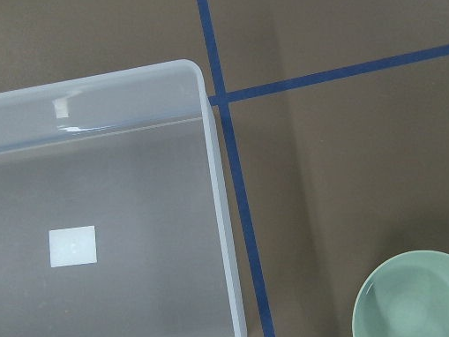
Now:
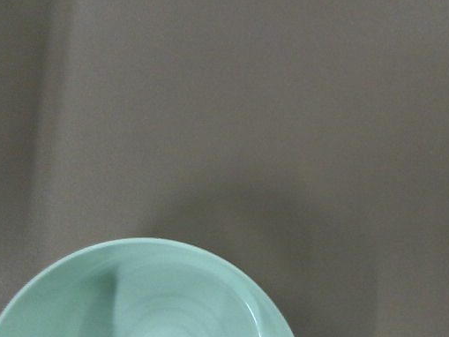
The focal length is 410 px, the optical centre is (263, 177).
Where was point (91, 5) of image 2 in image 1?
[314, 155]
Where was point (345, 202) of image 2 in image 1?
out of view
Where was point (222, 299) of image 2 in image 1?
[427, 278]
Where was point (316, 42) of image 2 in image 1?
[428, 141]
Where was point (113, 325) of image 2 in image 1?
[379, 306]
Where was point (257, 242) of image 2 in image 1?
[432, 245]
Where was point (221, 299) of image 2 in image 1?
[427, 278]
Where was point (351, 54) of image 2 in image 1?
[446, 141]
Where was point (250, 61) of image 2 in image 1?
[399, 159]
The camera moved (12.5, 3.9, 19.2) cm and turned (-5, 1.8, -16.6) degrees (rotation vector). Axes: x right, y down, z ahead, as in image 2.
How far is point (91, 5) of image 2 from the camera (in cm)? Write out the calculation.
In image 1: (314, 155)
Lens distortion: small
Without the rotation = (314, 155) rotated by (5, -1.8, 16.6) degrees = (311, 133)
Parallax in x = 311 − 91 = 220 px
Pixels from centre = 311 − 263 = 48 px
Depth = (focal length × move right − pixels from centre × move ahead) ÷ parallax = (410 × 12.5 − 48 × 19.2) ÷ 220 = (5125 − 921.6) ÷ 220 = 4203.4 ÷ 220 = 19.1 cm
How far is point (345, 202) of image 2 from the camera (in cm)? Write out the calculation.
In image 1: out of view, so can't triangulate
Estimated depth ≈ 18.8 cm
